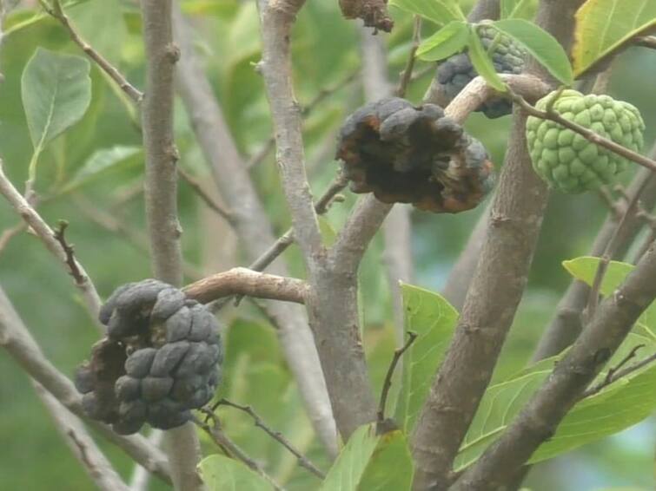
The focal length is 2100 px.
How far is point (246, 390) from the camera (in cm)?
172.2
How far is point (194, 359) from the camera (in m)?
1.10
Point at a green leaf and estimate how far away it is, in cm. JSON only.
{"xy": [423, 348], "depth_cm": 123.6}
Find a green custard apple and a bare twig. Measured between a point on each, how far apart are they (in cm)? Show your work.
Green custard apple: pixel (578, 151), depth ≈ 109.8 cm
Bare twig: pixel (248, 286), depth ≈ 115.1 cm
Gap in the image plane ≈ 18.9 cm
Depth gap = 115.1 - 109.8 = 5.3 cm
Total distance = √(gap in the image plane² + depth gap²) = √(18.9² + 5.3²) = 19.6 cm
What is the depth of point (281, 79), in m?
1.21
